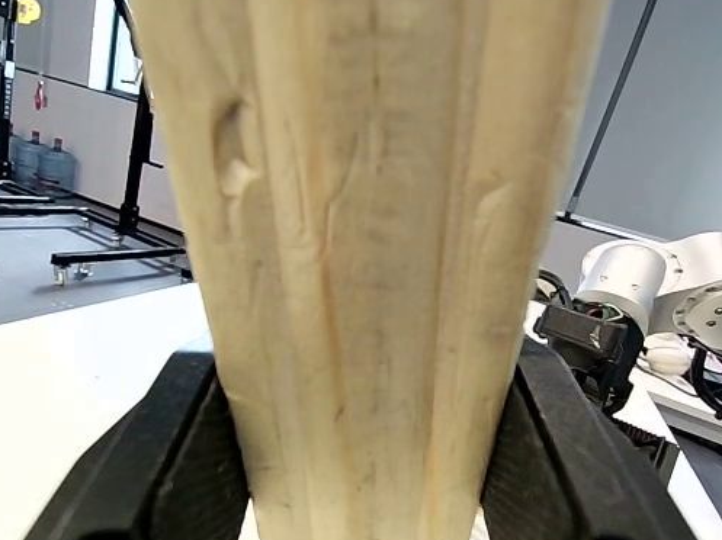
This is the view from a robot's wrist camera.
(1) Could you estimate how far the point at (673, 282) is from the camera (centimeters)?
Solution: 28.6
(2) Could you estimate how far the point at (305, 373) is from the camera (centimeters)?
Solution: 6.1
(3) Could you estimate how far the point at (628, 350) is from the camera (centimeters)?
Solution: 26.4
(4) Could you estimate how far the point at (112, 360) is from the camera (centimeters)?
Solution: 43.0
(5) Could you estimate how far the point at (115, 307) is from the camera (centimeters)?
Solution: 53.8
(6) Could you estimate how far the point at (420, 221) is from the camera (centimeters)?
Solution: 5.1
